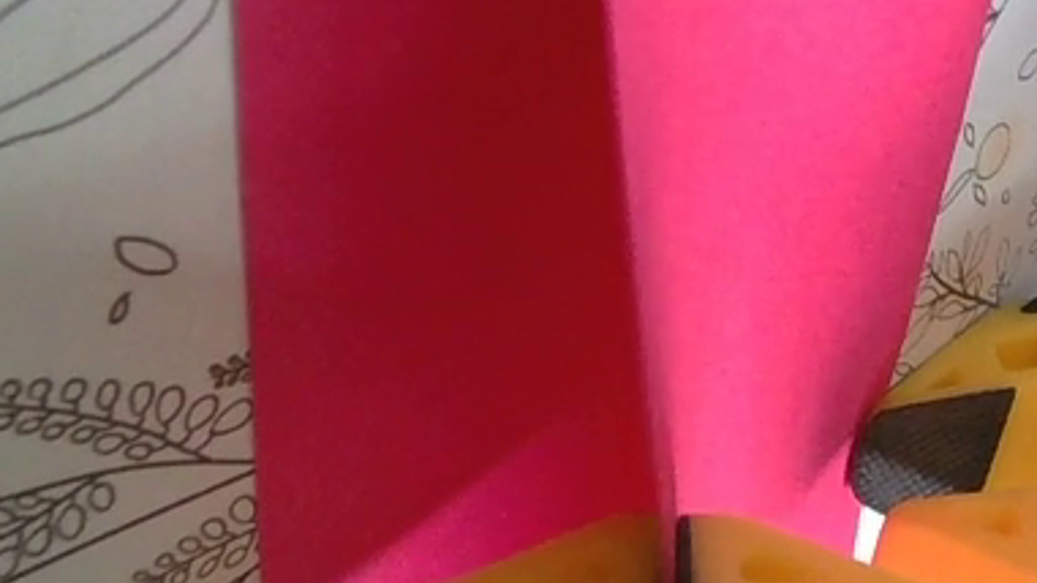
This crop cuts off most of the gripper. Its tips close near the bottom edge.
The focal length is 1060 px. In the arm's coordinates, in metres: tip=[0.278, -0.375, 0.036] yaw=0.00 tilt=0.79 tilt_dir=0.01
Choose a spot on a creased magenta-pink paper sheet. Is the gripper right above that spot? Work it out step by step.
Creased magenta-pink paper sheet: at (597, 162)
Spot straight below the gripper: (555, 470)
Error right in the picture ≈ 0.008 m
Error up in the picture ≈ 0.030 m
Picture right, in the arm's axes = (cos(yaw), sin(yaw)) = (cos(0.00), sin(0.00)) = (1.000, 0.000)
Picture up, in the arm's axes = (-sin(yaw), cos(yaw)) = (0.000, 1.000)
Move = error right × picture right + error up × picture up = 0.008 × (1.000, 0.000) + 0.030 × (0.000, 1.000) = (0.008, 0.030) m
New position = tip + move = (0.278, -0.375) + (0.008, 0.030) = (0.286, -0.345) m
Length of the move = √(0.008² + 0.030²) = 0.031 m
Lined up (within 0.02 m)? 0.031 ≥ 0.02, so no
